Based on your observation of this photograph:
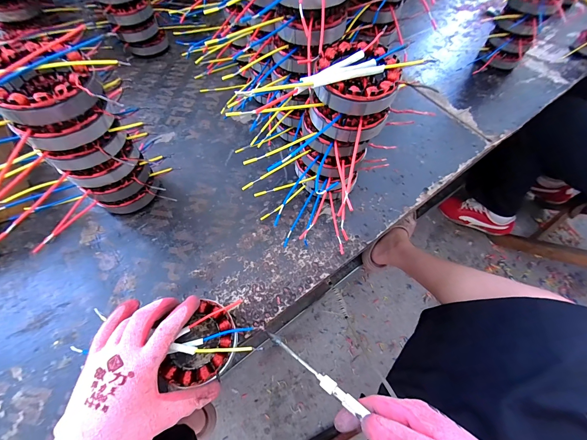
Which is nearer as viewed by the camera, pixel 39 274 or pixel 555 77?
pixel 39 274

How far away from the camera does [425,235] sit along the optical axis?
3.231 ft

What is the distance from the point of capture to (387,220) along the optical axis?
15.79 inches

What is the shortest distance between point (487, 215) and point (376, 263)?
490mm

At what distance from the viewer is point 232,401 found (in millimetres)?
747

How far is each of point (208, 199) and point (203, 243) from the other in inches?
2.91

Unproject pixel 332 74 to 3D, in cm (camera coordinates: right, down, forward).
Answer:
(3.7, -13.7, 24.9)

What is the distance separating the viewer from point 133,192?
36.4 cm

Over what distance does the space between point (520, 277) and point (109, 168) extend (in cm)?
121.5

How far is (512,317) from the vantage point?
0.41 meters

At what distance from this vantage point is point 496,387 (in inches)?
14.65

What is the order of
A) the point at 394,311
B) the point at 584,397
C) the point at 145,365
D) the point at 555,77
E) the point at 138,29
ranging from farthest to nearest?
1. the point at 394,311
2. the point at 555,77
3. the point at 138,29
4. the point at 584,397
5. the point at 145,365

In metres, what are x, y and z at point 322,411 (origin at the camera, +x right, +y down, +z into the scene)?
(0.080, 0.536, 0.739)

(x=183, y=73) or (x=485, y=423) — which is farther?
(x=183, y=73)

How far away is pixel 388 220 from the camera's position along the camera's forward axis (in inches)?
15.78

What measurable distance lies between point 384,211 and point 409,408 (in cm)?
25.2

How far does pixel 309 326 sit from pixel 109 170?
0.72 meters

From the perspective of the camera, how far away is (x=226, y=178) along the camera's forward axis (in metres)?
0.43

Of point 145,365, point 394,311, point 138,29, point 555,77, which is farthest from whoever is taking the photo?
point 394,311

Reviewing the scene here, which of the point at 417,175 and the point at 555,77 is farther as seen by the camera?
the point at 555,77

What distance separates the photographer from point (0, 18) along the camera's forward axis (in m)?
0.47

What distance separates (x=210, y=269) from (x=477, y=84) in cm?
65.0

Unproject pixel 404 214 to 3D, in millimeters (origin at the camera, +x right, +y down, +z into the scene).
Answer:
(171, -9, 408)
